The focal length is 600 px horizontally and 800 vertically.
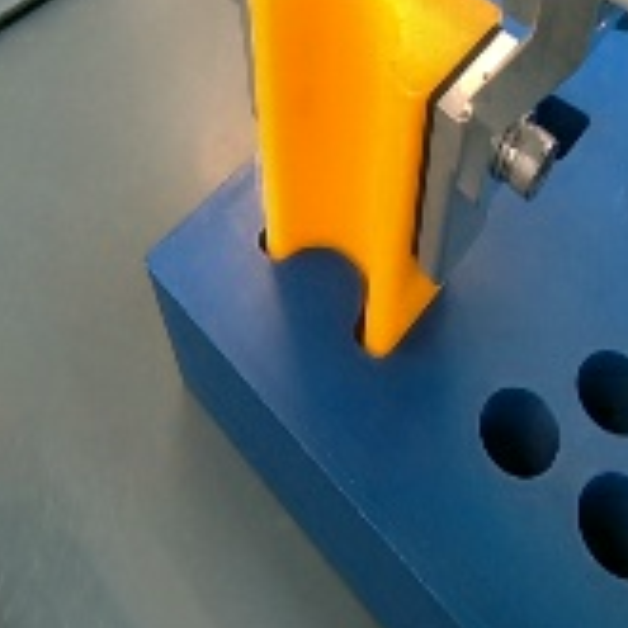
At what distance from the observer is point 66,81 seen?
31.0 centimetres

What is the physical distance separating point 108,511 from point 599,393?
0.151m

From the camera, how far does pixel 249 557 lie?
0.183 meters

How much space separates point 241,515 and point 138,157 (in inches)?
5.76

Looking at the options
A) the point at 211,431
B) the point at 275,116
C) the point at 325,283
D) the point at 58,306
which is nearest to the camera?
the point at 275,116

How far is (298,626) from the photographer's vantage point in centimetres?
17.2

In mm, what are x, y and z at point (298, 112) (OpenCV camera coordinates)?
(-4, -38, 149)

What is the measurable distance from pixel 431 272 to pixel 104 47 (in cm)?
25.7

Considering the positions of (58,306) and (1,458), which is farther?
(58,306)

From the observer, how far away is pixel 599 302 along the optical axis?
158 millimetres

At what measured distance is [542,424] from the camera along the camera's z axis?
15.0 cm

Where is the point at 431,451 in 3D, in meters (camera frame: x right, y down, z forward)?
(0.029, 0.025, 0.145)

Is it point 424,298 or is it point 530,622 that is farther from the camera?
point 424,298

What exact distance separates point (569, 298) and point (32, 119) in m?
0.261

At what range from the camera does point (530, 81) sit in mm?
104

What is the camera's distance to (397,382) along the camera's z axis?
0.155 metres

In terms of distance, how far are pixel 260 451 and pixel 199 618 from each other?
0.040 metres

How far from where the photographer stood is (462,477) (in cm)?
14.1

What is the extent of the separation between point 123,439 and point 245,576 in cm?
5.8

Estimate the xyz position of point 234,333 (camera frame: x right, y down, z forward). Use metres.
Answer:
(-0.022, 0.004, 0.169)

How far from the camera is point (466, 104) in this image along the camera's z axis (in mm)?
110

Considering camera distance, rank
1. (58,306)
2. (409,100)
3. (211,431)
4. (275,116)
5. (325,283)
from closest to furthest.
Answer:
(409,100) < (275,116) < (325,283) < (211,431) < (58,306)
